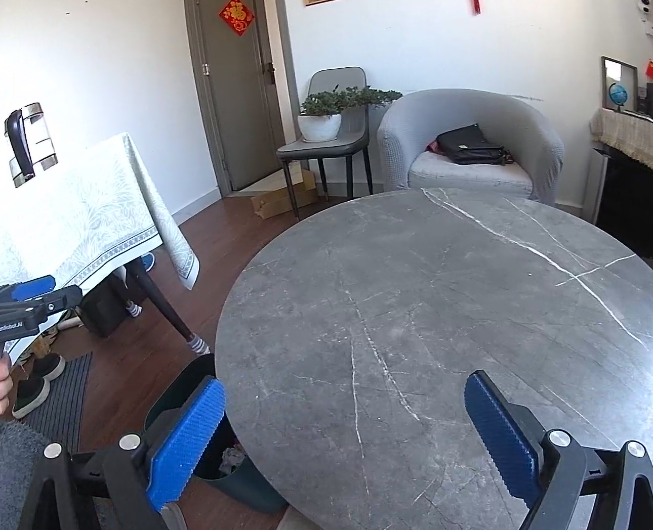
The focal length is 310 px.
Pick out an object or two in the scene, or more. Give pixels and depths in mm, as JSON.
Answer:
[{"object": "round grey marble table", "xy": [445, 325], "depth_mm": 217}]

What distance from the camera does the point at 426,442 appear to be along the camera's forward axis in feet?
0.469

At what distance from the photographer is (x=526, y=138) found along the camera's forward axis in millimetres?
980

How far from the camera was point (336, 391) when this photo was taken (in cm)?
18.4

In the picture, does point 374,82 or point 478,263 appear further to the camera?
point 374,82

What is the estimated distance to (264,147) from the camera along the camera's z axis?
8.847 feet

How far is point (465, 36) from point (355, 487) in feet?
5.848

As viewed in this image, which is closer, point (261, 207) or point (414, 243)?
point (414, 243)

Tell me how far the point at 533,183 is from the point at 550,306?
967 mm

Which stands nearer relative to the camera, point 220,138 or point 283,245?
point 283,245

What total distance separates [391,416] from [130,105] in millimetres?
2243

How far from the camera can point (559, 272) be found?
0.802 ft

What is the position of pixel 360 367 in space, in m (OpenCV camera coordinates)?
(0.022, 0.068, 0.198)

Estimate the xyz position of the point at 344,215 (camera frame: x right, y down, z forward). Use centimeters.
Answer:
(2.4, -6.7, 41.4)

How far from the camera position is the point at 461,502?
108mm

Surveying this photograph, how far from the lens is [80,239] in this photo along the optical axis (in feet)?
1.657

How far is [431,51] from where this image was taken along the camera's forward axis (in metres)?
1.277

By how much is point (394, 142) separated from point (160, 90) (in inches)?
69.14
